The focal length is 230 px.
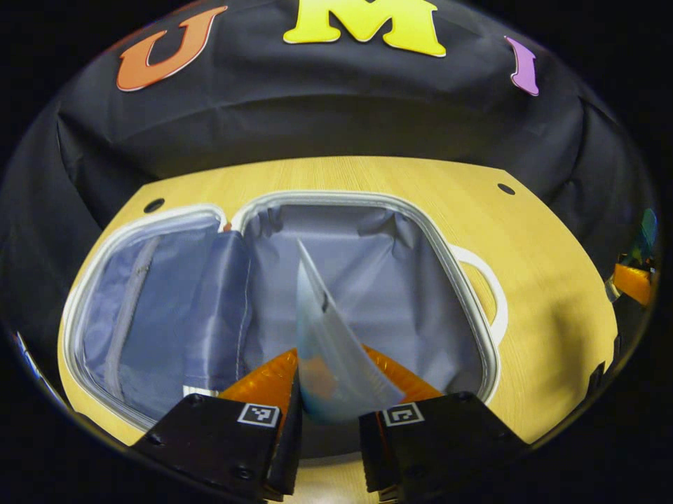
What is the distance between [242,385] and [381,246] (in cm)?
22.1

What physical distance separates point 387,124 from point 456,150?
0.211 metres

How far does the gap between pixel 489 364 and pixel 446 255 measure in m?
0.122

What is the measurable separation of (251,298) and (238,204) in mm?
209

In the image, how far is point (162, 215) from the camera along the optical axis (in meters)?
0.198

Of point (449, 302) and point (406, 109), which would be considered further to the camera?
point (406, 109)

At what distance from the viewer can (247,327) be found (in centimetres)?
15.5

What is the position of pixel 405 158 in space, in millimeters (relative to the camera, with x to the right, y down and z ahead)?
(171, -263, 486)

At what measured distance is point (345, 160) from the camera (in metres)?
0.459

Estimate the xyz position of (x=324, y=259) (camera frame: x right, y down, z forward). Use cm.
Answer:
(-1.4, 0.9, 24.7)

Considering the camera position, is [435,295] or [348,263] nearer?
[435,295]

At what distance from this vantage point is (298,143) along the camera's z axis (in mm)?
414

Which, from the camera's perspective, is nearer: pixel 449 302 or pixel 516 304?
pixel 449 302

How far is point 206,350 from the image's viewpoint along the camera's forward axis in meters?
0.106

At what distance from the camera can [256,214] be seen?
0.225 metres

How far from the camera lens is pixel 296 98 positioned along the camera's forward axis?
0.327 meters

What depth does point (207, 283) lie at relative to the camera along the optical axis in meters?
0.141
